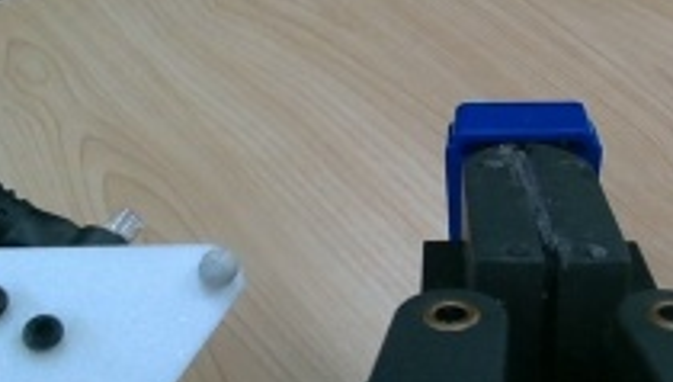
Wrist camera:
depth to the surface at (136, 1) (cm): 40.2
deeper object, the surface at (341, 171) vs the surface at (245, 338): surface at (341, 171)
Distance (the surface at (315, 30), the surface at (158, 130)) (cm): 9.3
